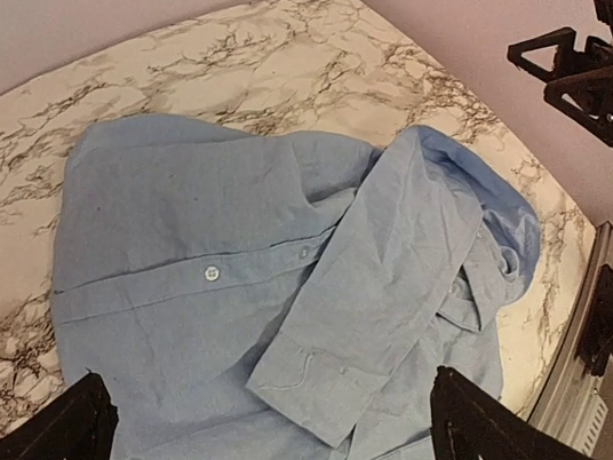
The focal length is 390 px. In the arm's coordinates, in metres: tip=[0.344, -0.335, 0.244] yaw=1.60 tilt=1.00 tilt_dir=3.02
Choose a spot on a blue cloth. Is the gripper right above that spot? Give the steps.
Blue cloth: pixel (265, 295)
Going straight down, the gripper lands at: (209, 406)
Error right in the picture ≈ 0.045 m
Error up in the picture ≈ 0.098 m
Picture right, in the arm's axes = (cos(yaw), sin(yaw)) = (cos(1.60), sin(1.60)) = (-0.029, 1.000)
Picture up, in the arm's axes = (-sin(yaw), cos(yaw)) = (-1.000, -0.029)
Move = error right · picture right + error up · picture up = 0.045 · (-0.029, 1.000) + 0.098 · (-1.000, -0.029) = (-0.099, 0.042) m
Goal = tip + move = (0.344, -0.335) + (-0.099, 0.042) = (0.245, -0.293) m
Distance to move = √((-0.099)² + 0.042²) = 0.108 m
Lined up (within 0.02 m)? 0.108 ≥ 0.02, so no
